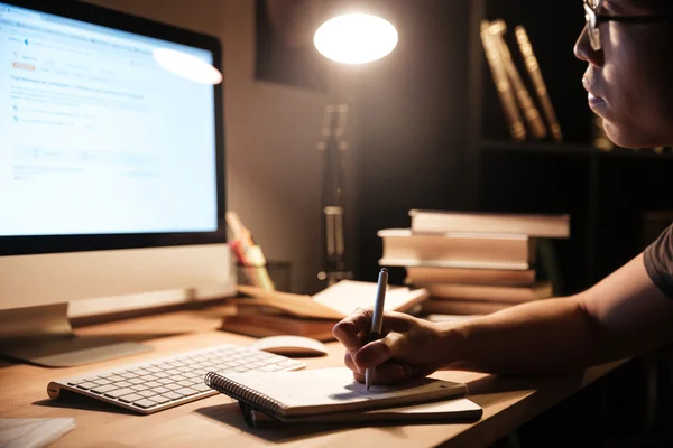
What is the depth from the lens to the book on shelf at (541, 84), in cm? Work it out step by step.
Opposite edges: (517, 25), (561, 141)
Actual span parallel to the image plane ≈ 34.5 cm
Span in pixels = √((561 - 517)² + (141 - 25)²) = 124 px
Focal length ≈ 600 px
Depth = focal length · actual span / span in pixels = 600 · 34.5 / 124 = 166.9 cm
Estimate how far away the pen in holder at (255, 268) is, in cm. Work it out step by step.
Opposite edges: (231, 242), (274, 290)
Actual span parallel to the image plane ≈ 13.0 cm
Span in pixels = √((274 - 231)² + (290 - 242)²) = 64 px
Depth = focal length · actual span / span in pixels = 600 · 13.0 / 64 = 121.9 cm
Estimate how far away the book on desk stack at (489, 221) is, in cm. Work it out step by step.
Opposite edges: (411, 221), (569, 226)
Actual span parallel to the image plane ≈ 32.3 cm
Span in pixels = √((569 - 411)² + (226 - 221)²) = 158 px
Depth = focal length · actual span / span in pixels = 600 · 32.3 / 158 = 122.7 cm
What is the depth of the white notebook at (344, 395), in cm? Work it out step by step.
Opposite edges: (218, 392), (466, 386)
Actual span parallel to the image plane ≈ 25.4 cm
Span in pixels = √((466 - 218)² + (392 - 386)²) = 248 px
Depth = focal length · actual span / span in pixels = 600 · 25.4 / 248 = 61.5 cm
